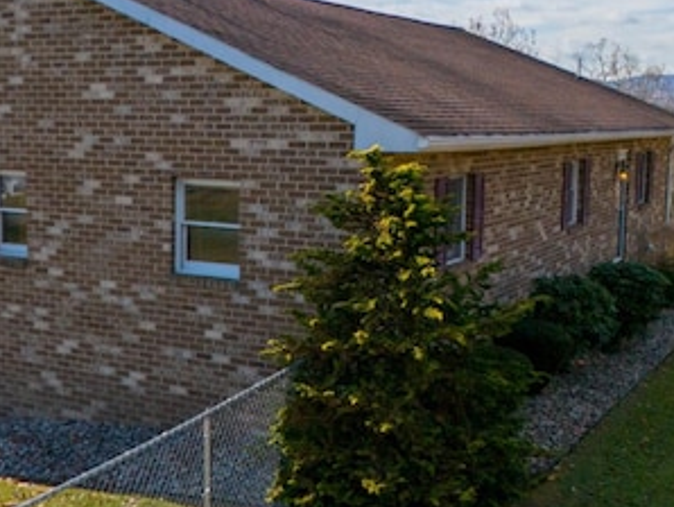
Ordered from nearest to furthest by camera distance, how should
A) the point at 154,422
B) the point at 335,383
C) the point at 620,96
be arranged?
the point at 335,383 → the point at 154,422 → the point at 620,96

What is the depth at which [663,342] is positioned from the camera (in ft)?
52.8

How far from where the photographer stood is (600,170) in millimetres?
17625

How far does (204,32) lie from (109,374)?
4.02 metres

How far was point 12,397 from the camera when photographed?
11474 mm

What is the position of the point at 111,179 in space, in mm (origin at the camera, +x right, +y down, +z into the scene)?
(-2525, -826, 10603)

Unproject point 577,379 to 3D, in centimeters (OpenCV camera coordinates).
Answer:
(311, 163, 1321)

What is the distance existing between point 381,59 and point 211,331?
510 centimetres

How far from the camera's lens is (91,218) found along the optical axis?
1075 centimetres

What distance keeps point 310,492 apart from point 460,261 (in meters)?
4.49

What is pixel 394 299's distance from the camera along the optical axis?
8031 millimetres

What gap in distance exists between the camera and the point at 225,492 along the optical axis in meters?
8.33

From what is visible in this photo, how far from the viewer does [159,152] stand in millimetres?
10295

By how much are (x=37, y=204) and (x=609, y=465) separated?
681 centimetres

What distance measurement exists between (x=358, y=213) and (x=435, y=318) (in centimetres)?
124

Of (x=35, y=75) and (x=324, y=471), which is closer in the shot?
(x=324, y=471)

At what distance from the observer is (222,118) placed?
390 inches

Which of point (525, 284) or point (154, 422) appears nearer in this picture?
point (154, 422)

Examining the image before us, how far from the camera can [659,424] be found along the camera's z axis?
11509mm

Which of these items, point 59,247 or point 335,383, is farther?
point 59,247

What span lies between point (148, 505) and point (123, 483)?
1.98 ft

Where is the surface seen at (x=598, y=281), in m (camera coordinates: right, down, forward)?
(3.99, 0.43, 15.61)

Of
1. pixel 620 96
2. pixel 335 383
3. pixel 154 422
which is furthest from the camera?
pixel 620 96
